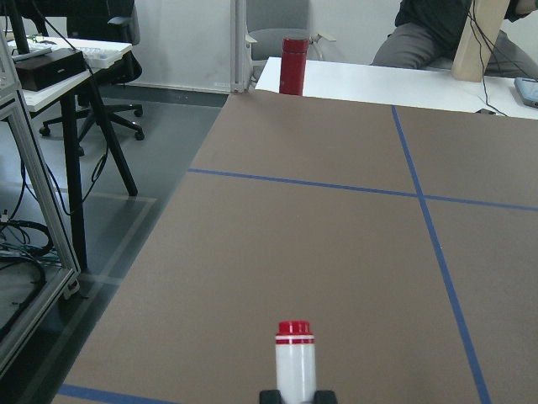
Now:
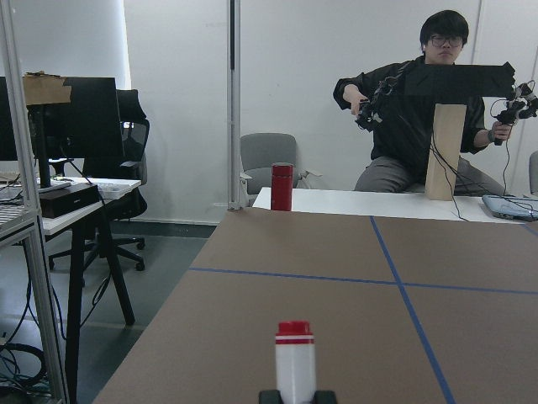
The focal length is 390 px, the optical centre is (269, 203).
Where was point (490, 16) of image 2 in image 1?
out of view
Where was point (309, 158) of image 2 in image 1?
[323, 19]
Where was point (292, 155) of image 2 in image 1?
[304, 13]
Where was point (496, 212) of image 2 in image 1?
[528, 100]
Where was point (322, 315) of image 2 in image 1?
[334, 234]
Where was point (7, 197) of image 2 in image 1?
out of view
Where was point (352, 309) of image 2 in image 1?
[367, 227]
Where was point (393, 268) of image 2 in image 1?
[414, 176]
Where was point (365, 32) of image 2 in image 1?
out of view
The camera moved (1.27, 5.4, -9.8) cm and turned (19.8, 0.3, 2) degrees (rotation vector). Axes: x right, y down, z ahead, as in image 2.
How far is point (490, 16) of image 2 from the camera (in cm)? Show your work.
Same point in image 1: out of view, so can't triangulate
Estimated depth: about 237.8 cm
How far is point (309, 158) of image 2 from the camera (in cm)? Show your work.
Same point in image 1: (323, 19)
Lens distortion: small
With the camera's turn undone = (323, 19) rotated by (-19.8, -0.3, -2) degrees = (312, 164)
Parallax in y = 164 - 158 = 6 px, too small to triangulate
Estimated depth: about 282.4 cm
